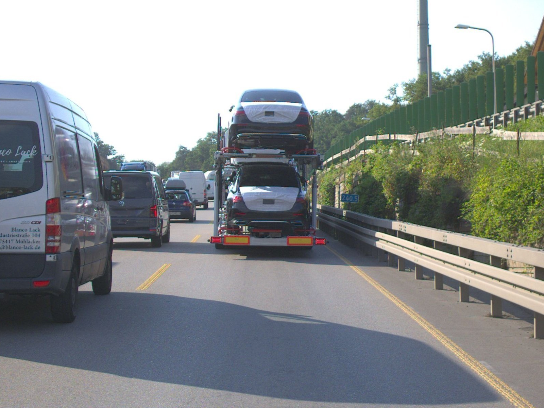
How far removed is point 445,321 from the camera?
1382 centimetres

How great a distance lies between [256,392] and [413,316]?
5.90m

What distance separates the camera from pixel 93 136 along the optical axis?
47.1ft

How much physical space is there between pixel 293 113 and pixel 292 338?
519 inches

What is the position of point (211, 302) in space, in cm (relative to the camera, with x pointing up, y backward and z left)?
(-133, -1591, 83)

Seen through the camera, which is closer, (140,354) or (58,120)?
(140,354)

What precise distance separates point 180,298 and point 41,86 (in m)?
5.44

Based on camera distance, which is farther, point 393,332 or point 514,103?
point 514,103

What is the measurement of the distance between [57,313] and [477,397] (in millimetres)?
5002

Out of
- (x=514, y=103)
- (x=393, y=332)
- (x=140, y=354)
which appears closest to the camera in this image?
(x=140, y=354)

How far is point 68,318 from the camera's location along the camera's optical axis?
1208 cm

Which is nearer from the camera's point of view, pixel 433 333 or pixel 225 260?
pixel 433 333

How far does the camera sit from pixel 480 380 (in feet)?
31.4

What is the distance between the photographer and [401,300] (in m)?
16.5

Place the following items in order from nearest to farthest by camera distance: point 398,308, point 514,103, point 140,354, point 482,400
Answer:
point 482,400 < point 140,354 < point 398,308 < point 514,103

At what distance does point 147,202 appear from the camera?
29.1 meters

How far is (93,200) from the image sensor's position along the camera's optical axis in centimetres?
1390

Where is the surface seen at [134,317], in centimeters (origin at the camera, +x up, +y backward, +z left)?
(-133, -1379, 163)

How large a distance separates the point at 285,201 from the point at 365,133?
77.6 feet

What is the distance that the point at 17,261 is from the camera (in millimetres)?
11200

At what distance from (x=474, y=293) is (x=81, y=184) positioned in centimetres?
587

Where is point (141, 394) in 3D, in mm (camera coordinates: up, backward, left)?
(-1427, -8802, 988)

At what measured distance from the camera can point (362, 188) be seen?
42788 millimetres
